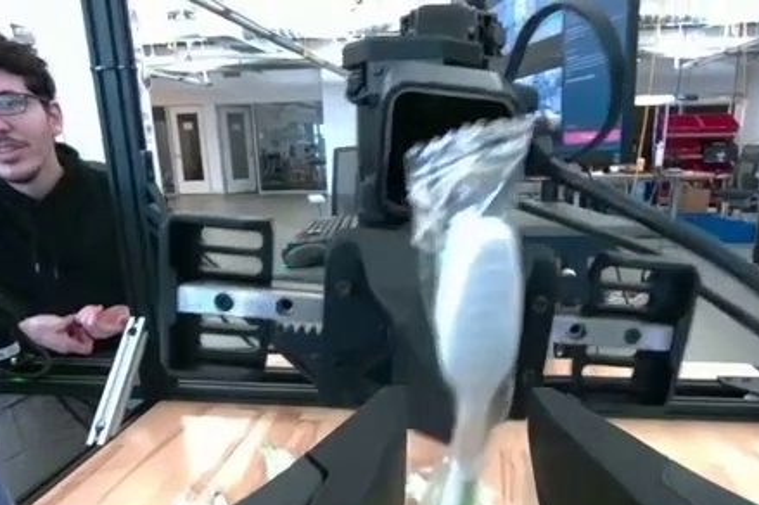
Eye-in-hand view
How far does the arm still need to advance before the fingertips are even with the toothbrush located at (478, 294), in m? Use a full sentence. In the pointing direction, the distance still to close between the jaws and the toothbrush located at (478, 294) is 0.012 metres.
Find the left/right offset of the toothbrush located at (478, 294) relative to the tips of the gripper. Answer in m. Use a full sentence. The lateral move that lines the hand up with the toothbrush located at (478, 294) is 0.002 metres to the right.
